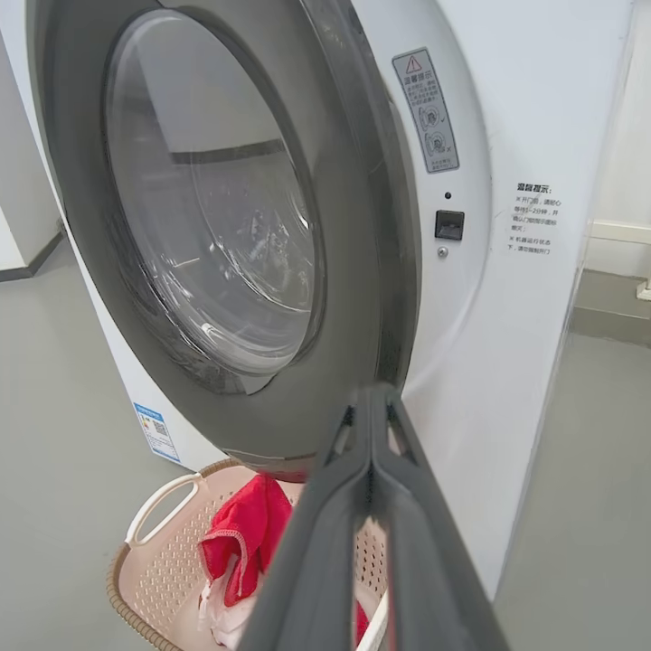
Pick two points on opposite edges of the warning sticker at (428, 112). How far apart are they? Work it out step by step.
Real size ≈ 8.2 cm
Opposite edges: (409, 53), (447, 170)
Apparent size = √((447 - 409)² + (170 - 53)²) = 123 px
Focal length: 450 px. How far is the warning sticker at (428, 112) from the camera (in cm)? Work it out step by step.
Depth = focal length · real size / apparent size = 450 · 8.2 / 123 = 30.0 cm
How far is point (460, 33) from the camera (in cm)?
26.8
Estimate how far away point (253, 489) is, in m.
0.456
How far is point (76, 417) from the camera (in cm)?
92.6
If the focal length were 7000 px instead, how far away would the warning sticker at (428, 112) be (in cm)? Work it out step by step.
Depth = focal length · real size / apparent size = 7000 · 8.2 / 123 = 466.7 cm
